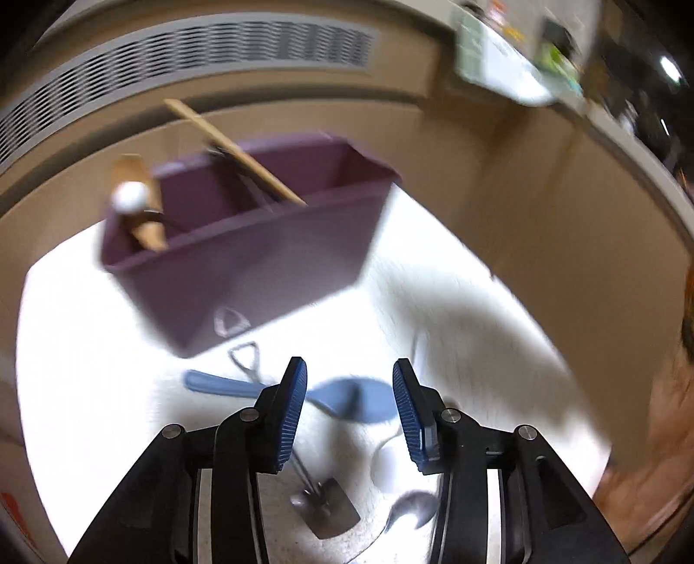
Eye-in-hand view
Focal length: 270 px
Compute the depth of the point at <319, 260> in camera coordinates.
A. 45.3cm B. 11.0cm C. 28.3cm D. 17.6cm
D
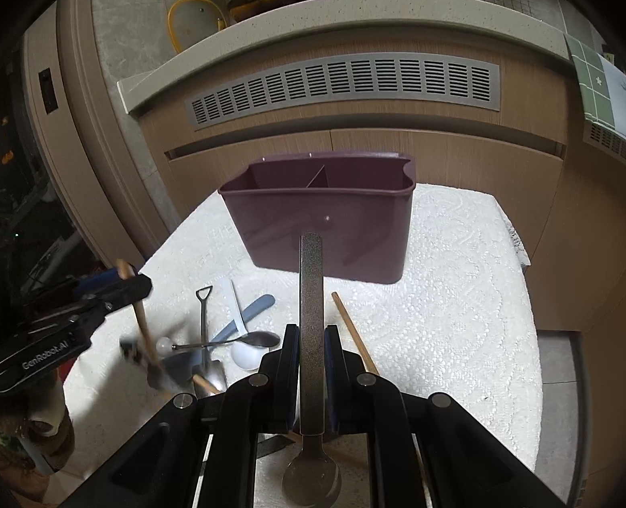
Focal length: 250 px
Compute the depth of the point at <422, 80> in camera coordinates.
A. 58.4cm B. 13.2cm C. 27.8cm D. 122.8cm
C
